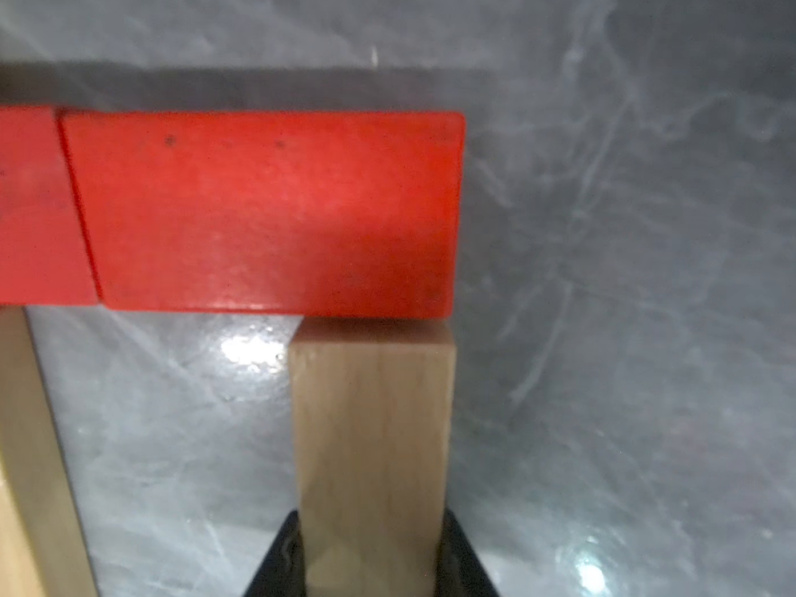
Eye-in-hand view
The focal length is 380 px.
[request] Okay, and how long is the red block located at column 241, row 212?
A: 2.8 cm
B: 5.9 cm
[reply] B: 5.9 cm
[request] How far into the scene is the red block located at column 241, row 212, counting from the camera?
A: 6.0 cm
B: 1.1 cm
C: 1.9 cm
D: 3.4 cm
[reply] A: 6.0 cm
